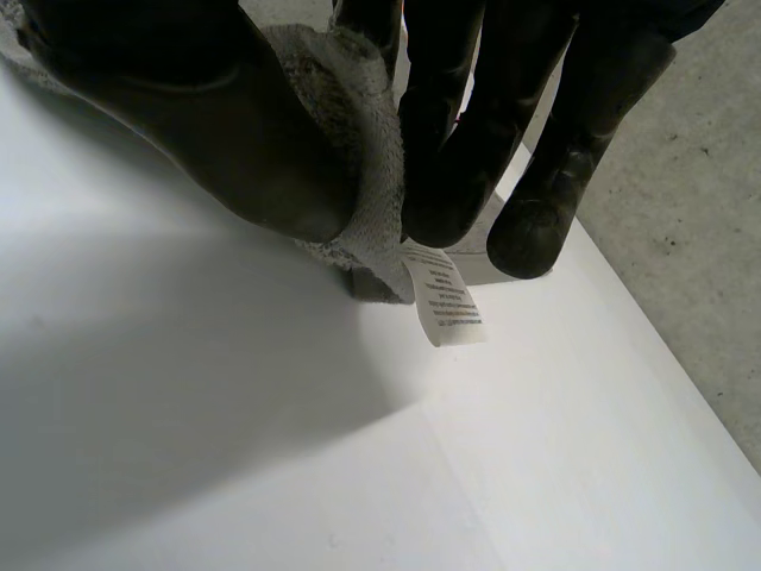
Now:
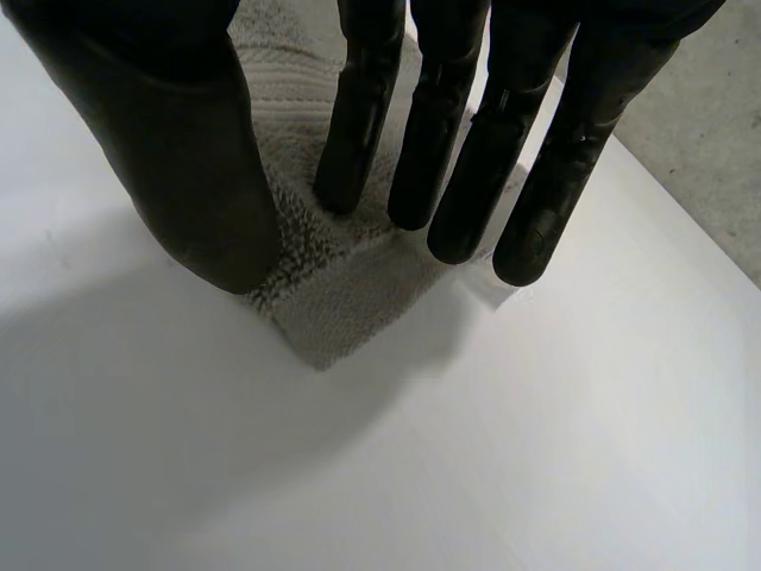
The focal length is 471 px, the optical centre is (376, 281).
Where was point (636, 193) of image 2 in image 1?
[693, 419]
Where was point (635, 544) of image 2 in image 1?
out of view
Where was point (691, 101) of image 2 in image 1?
[745, 338]
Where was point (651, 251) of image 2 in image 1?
[715, 496]
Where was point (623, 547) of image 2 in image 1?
out of view
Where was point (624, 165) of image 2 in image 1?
[680, 386]
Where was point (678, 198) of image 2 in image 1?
[723, 420]
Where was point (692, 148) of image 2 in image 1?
[742, 379]
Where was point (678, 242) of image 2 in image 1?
[731, 478]
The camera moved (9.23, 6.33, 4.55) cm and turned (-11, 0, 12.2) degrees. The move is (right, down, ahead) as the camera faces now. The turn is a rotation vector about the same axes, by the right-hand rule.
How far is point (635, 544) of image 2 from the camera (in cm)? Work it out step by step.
Match in image 1: out of view, so can't triangulate
Depth by eye: about 17.1 cm
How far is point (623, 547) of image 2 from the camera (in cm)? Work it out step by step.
Match in image 1: out of view, so can't triangulate
Depth by eye: about 16.7 cm
